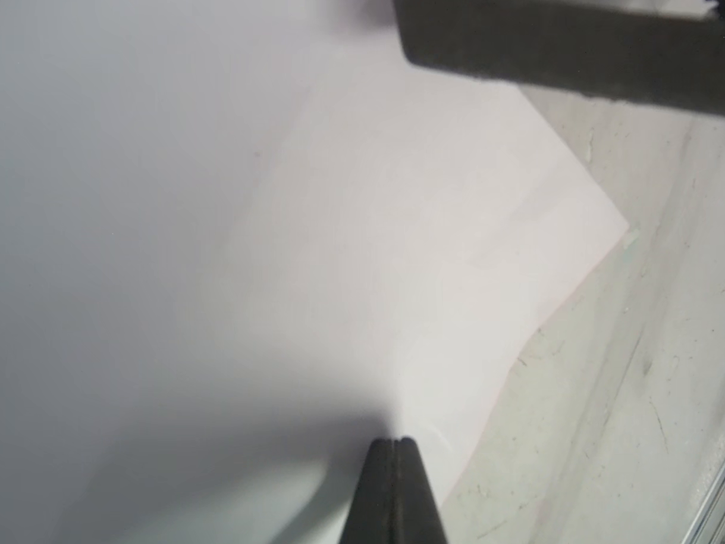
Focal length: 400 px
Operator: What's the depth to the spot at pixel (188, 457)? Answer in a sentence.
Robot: As far as I can tell, the spot at pixel (188, 457) is 0.079 meters from the camera.
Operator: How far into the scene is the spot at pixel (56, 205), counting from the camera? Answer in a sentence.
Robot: The z-distance from the camera to the spot at pixel (56, 205) is 0.059 meters.
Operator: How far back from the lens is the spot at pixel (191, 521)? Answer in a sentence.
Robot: As far as I can tell, the spot at pixel (191, 521) is 0.083 meters from the camera.
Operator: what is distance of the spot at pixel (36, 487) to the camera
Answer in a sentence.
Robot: The distance from the camera to the spot at pixel (36, 487) comes out to 0.070 meters.
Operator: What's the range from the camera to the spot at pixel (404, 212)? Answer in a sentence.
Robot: Relative to the camera, the spot at pixel (404, 212) sits at a depth of 0.084 meters.
